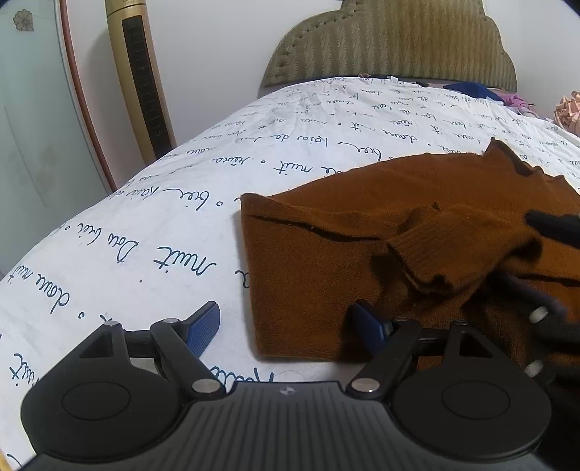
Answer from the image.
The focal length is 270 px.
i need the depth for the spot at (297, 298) 13.6 cm
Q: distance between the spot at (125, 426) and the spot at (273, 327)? 9.5 cm
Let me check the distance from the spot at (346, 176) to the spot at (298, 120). 16.5 cm
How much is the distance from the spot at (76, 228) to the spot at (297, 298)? 20.9 cm
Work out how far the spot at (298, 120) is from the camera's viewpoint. 35.2 cm
